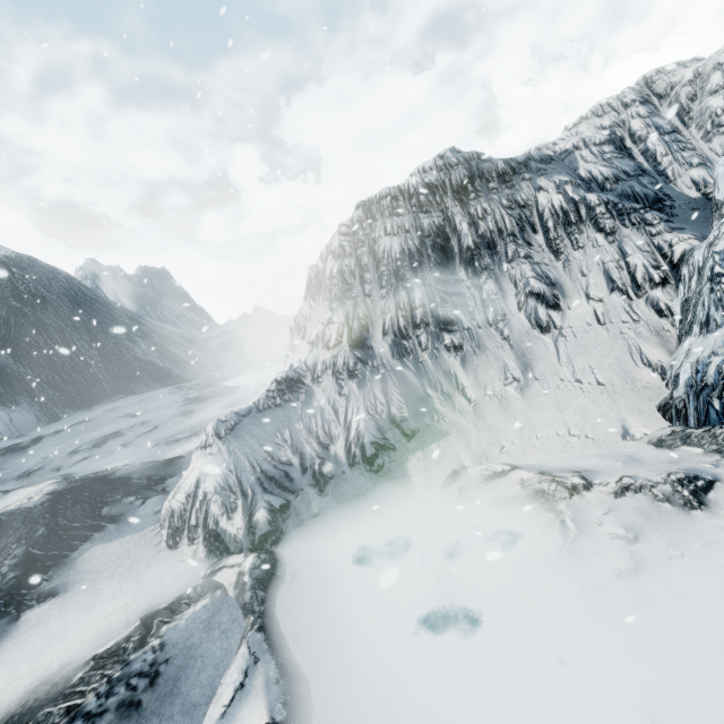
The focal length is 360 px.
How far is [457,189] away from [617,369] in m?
5.06

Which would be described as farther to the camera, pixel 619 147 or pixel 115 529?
pixel 619 147

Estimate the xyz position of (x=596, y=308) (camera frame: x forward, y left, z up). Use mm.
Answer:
(6039, -3916, 896)

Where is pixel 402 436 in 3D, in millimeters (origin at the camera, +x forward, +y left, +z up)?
(5418, -601, -1109)

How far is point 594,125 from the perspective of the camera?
929cm

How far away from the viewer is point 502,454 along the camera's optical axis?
4.77 m

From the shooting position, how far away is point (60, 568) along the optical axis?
4.70 metres

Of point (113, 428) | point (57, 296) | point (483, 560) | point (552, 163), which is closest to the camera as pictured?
point (483, 560)

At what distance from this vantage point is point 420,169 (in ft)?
28.3

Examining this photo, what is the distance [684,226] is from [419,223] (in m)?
4.84

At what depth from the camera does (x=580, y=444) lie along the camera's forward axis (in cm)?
452

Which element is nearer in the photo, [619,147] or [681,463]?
[681,463]

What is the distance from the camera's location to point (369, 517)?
4406 mm

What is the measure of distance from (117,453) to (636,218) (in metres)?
13.2

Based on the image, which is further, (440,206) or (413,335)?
(440,206)

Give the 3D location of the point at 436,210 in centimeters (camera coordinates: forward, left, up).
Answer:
(796, -163, 332)

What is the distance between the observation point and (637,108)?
344 inches

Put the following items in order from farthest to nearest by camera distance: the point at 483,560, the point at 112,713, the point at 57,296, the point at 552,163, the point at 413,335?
the point at 57,296 → the point at 552,163 → the point at 413,335 → the point at 483,560 → the point at 112,713

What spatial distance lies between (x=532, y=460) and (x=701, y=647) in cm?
230

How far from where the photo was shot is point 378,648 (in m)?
2.88

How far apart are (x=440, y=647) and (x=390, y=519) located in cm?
159

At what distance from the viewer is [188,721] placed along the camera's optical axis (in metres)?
2.47

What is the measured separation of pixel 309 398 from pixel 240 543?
266 centimetres
